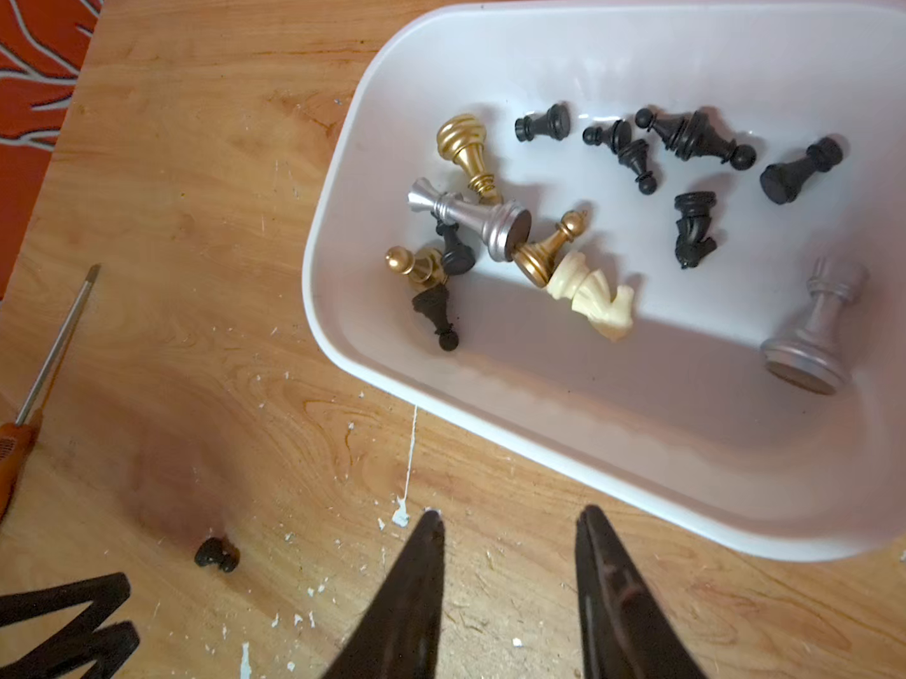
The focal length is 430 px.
The end effector reaches the storage box at (676, 49) with its fingertips after moving 65 mm to the right, 91 mm up and 133 mm forward.
